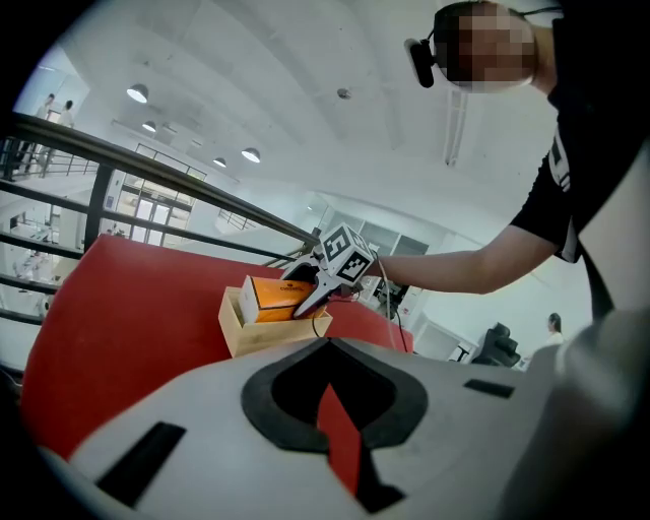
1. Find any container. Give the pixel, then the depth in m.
x=253, y=332, 0.2 m
